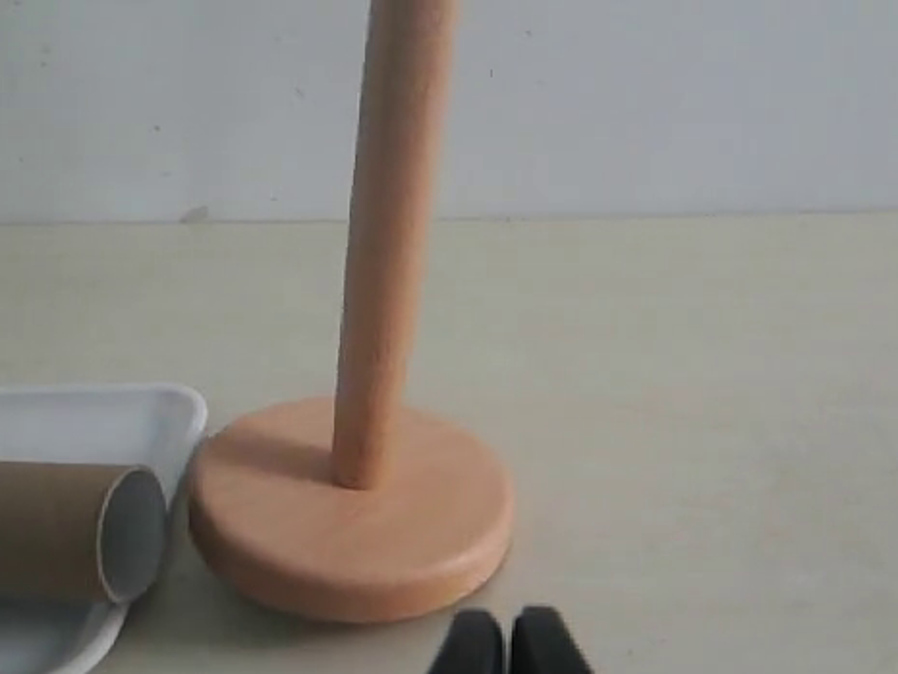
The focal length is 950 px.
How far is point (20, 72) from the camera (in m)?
0.61
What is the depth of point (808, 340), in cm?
52.6
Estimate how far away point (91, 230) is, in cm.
66.8
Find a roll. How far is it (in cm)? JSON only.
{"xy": [0, 530], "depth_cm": 32.8}
